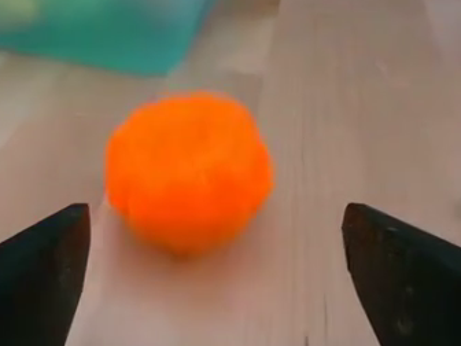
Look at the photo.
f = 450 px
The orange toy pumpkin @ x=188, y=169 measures 47 mm across.
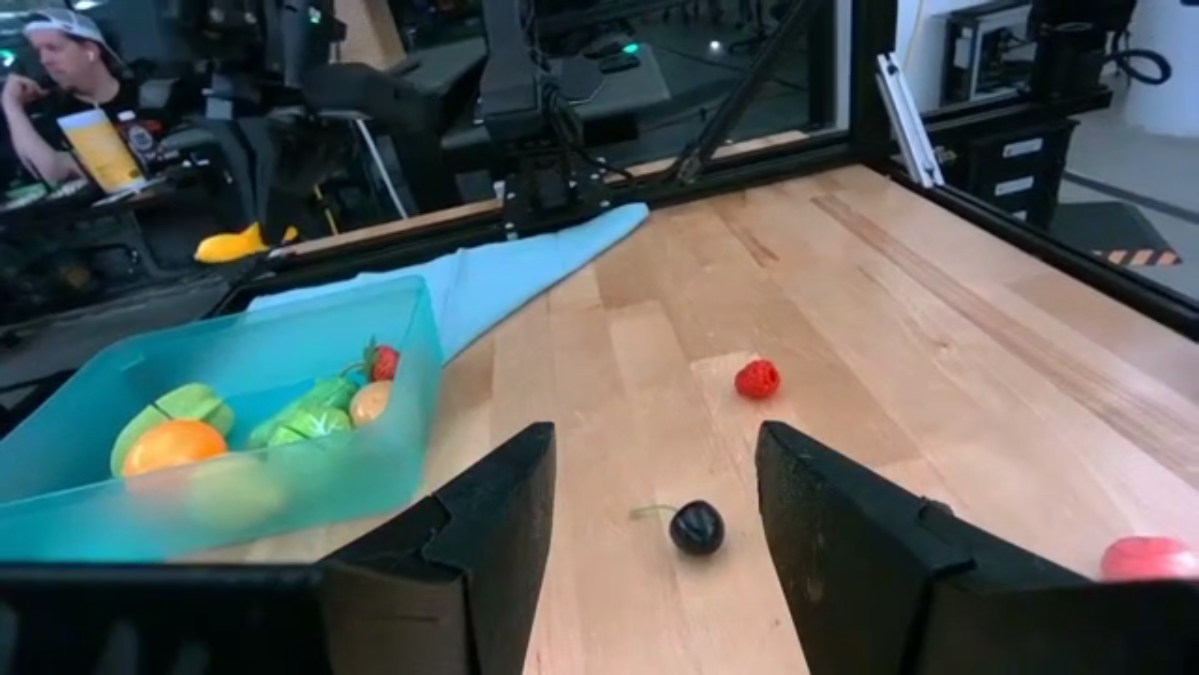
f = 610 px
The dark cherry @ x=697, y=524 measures 23 mm across.
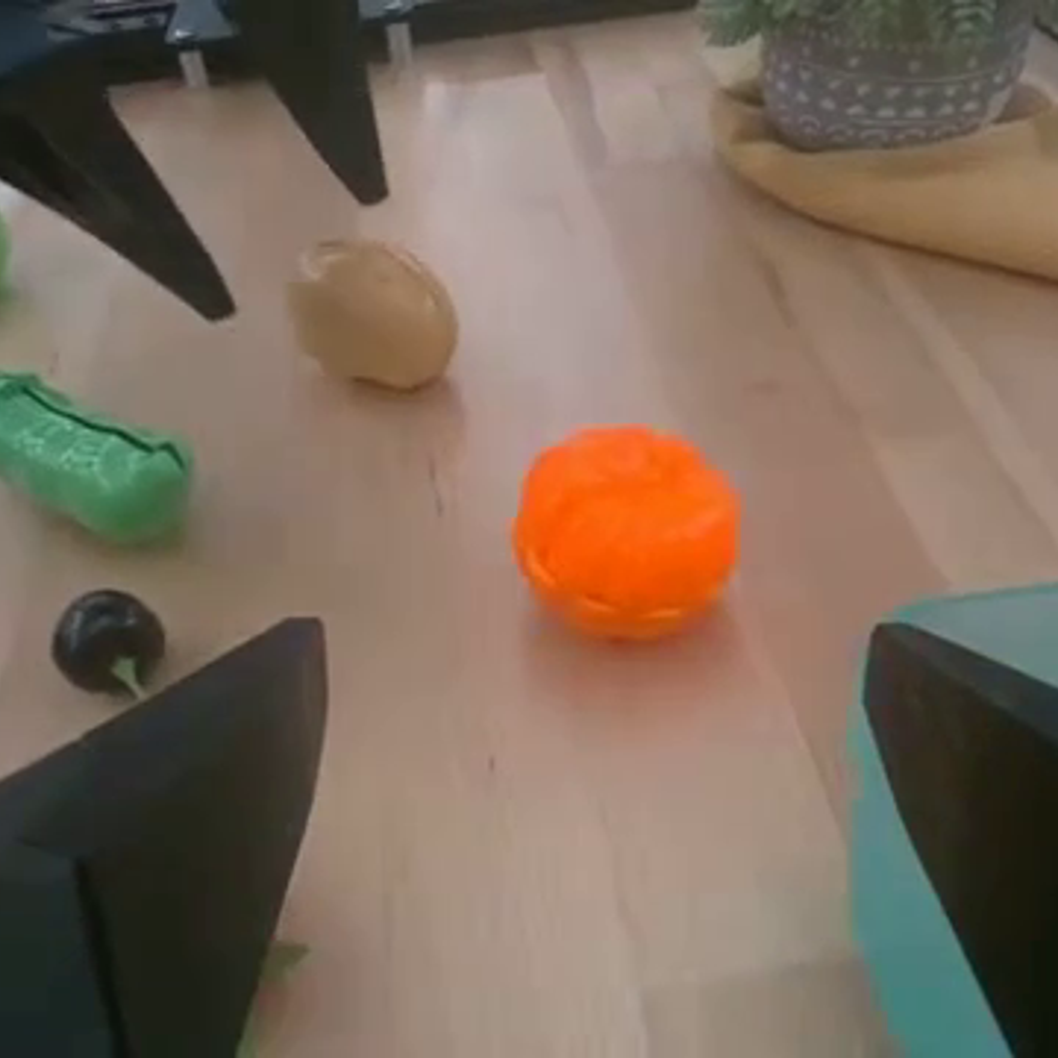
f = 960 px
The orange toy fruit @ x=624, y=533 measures 51 mm across.
